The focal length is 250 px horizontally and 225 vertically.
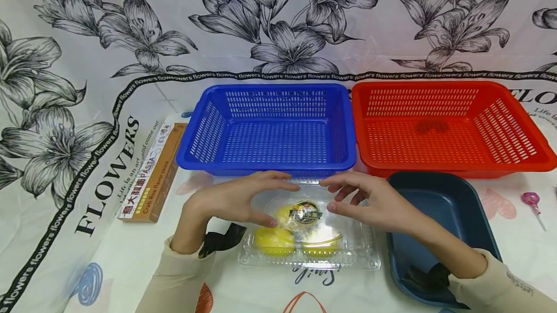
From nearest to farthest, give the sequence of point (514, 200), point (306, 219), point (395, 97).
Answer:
point (306, 219) < point (514, 200) < point (395, 97)

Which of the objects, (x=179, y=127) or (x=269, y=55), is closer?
(x=269, y=55)

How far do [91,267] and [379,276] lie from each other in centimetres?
52.2

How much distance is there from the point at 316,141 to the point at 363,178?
0.274 m

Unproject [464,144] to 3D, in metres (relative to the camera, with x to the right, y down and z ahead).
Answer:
(0.442, -0.032, 0.565)

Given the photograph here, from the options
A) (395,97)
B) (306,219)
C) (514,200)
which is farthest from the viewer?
(395,97)

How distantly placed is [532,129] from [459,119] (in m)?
0.165

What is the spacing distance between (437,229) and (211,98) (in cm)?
54.7

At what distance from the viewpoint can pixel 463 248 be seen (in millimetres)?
287

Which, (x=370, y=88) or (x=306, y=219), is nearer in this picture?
(x=306, y=219)

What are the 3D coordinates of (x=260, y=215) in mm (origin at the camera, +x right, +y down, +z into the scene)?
(-27, 100, 389)

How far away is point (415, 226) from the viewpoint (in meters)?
0.302

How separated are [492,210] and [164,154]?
0.710 metres

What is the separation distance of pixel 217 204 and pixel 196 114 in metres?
0.293

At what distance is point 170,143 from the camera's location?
2.031 feet

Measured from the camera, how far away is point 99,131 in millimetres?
505

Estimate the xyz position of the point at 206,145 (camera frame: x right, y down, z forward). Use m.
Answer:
(-0.161, -0.028, 0.578)

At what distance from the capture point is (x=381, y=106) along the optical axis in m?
0.620

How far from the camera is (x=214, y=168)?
566 mm

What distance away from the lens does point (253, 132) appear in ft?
2.134

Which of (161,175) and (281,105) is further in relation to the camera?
(281,105)

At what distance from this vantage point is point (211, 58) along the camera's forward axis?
1.837 ft

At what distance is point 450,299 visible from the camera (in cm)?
32.4
